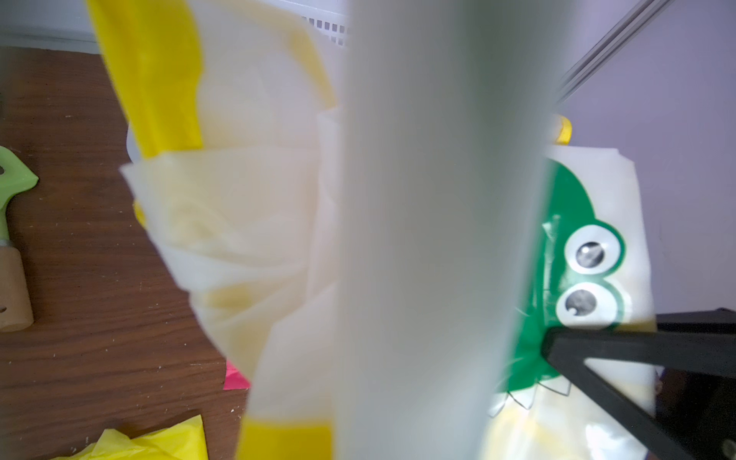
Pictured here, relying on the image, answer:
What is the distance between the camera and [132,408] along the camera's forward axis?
259mm

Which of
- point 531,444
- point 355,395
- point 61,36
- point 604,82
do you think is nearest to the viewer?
point 355,395

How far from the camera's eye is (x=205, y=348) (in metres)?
0.289

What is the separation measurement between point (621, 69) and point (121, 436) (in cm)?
96.4

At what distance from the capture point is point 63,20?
346 mm

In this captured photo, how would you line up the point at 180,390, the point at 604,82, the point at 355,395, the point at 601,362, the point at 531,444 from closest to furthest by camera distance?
the point at 355,395, the point at 601,362, the point at 531,444, the point at 180,390, the point at 604,82

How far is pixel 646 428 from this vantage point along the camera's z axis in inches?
4.33

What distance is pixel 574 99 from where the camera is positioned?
24.33 inches

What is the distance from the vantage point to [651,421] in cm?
11.0

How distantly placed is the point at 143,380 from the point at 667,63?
92.2 cm

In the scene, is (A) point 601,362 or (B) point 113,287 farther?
(B) point 113,287

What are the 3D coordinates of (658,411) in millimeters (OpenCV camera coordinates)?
(132, 70, 117)

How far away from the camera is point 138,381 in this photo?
10.46 inches

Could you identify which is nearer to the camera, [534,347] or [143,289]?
[534,347]

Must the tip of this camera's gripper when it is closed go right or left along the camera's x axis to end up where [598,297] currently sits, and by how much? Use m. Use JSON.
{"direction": "right", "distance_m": 0.109}

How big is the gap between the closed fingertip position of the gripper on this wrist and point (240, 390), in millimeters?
259

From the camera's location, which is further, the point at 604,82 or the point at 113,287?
the point at 604,82

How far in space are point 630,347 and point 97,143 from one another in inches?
20.39

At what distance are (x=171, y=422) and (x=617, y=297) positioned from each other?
0.380m

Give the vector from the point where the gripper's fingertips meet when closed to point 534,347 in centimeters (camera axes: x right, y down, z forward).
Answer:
(8.4, -0.3, 3.5)

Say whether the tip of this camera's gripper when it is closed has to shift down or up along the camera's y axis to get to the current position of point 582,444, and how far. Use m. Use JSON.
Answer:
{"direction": "down", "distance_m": 0.051}

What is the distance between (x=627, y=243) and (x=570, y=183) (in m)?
0.037

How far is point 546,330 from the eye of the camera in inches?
5.08

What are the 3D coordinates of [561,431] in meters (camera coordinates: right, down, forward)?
(0.105, 0.094, 0.140)

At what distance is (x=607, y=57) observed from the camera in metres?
0.549

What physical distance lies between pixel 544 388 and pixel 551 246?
73 millimetres

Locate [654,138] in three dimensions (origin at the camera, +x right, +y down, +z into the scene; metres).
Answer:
(0.548, -0.193, 0.494)
